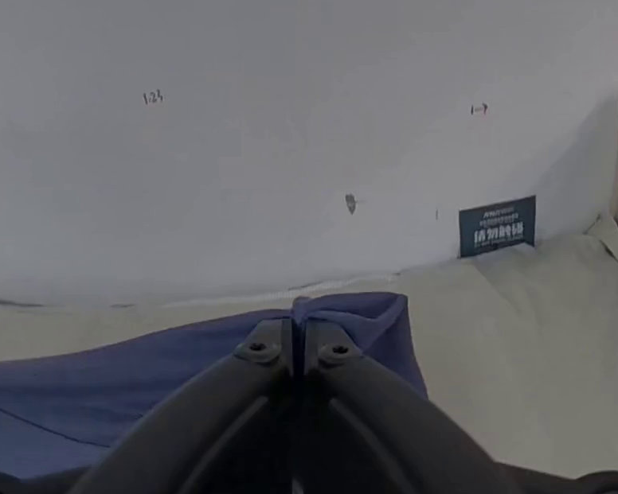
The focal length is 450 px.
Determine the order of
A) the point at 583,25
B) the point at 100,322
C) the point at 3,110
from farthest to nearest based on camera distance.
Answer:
the point at 100,322 > the point at 3,110 > the point at 583,25

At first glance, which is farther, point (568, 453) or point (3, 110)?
point (3, 110)

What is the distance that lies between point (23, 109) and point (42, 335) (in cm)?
51.4

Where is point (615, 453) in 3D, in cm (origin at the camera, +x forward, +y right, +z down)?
(51.7, 41.9, 32.0)

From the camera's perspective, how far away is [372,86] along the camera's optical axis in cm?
76.3

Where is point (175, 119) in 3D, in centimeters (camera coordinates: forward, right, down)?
(80.7, -25.4, -23.4)

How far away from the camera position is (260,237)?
0.953 meters

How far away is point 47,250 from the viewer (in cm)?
101.0

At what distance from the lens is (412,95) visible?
772 millimetres

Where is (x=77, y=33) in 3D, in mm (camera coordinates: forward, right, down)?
(710, -442, -380)

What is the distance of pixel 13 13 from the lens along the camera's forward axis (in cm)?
68.2

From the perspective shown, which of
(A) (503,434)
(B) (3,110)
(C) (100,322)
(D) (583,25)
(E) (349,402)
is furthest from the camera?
(C) (100,322)

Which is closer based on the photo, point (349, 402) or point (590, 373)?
point (349, 402)

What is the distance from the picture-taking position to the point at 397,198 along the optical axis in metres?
0.895

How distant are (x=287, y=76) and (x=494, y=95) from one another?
0.389 meters

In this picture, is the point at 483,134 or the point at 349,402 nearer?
the point at 349,402

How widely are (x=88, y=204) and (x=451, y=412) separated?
0.822 m

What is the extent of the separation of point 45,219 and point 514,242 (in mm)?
1073

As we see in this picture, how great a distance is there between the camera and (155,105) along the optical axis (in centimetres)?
79.1

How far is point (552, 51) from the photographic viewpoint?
71.1 centimetres

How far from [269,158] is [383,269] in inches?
13.95

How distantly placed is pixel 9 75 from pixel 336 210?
74.3 cm

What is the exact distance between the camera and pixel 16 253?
102.7cm
